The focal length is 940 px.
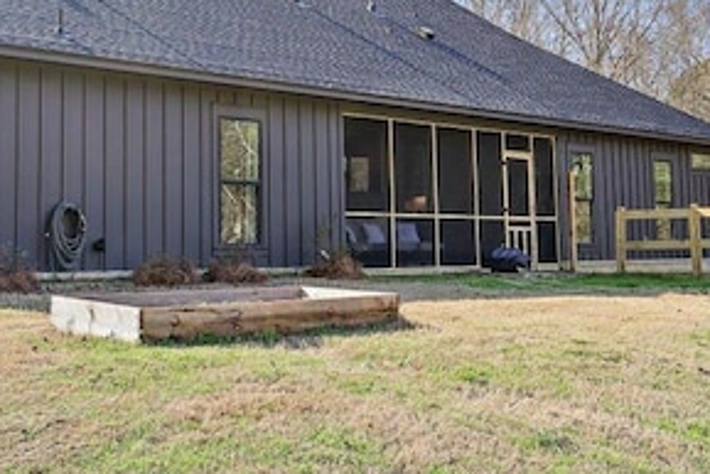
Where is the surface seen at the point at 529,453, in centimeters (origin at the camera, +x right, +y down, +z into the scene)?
(75, 93, 419)

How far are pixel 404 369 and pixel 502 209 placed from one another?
9865 mm

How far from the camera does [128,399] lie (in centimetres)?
445

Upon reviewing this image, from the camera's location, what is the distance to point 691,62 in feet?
90.2

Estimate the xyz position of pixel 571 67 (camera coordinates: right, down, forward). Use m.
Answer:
(4.29, -3.40, 18.77)

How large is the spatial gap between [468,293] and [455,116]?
4.99 meters

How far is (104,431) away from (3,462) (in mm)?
464

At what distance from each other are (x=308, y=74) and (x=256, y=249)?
2336 mm

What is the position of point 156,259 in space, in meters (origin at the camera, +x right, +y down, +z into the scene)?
(-2.23, 0.24, 10.42)

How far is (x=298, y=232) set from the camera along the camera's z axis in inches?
478

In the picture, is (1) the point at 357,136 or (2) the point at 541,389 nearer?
(2) the point at 541,389

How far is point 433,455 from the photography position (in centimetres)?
402

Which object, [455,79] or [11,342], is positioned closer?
[11,342]

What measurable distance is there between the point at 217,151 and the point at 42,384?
270 inches

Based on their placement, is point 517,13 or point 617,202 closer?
point 617,202

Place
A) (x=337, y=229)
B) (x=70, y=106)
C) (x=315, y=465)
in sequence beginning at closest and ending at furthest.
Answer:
(x=315, y=465) → (x=70, y=106) → (x=337, y=229)

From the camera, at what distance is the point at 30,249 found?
9704 mm

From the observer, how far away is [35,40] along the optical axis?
30.9 feet

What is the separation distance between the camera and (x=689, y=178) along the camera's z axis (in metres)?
18.5

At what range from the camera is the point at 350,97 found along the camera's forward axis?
477 inches

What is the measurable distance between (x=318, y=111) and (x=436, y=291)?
3709 mm

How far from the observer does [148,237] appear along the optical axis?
420 inches

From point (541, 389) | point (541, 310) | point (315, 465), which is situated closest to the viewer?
point (315, 465)
